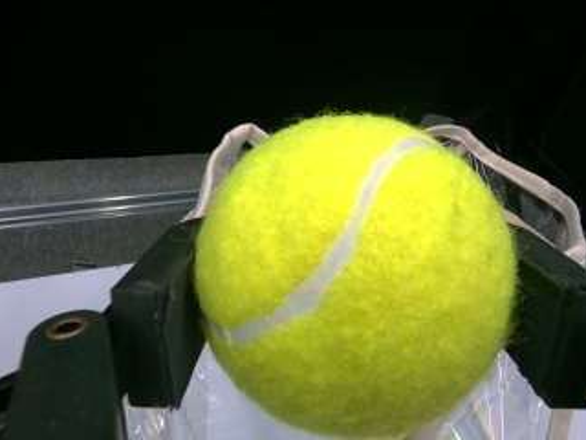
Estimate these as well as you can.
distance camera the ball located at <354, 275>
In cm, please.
6.0 centimeters

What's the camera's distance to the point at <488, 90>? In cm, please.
131.9 centimeters

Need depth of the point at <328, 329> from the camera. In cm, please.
6.2 centimeters

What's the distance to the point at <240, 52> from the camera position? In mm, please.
1167 millimeters

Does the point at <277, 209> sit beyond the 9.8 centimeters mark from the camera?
no

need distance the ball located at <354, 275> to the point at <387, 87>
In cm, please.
141.7 centimeters

